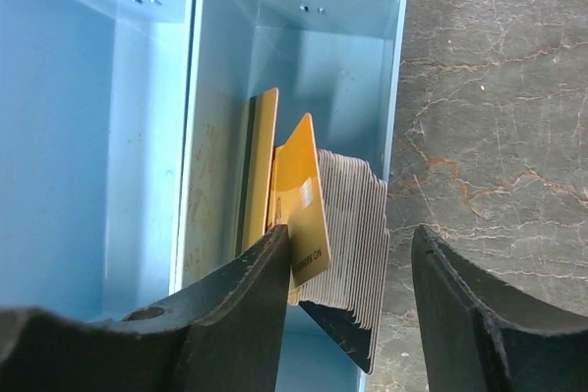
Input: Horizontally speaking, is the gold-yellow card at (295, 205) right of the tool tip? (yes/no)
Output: no
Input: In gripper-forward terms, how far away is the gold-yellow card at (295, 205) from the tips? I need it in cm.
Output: 0.6 cm
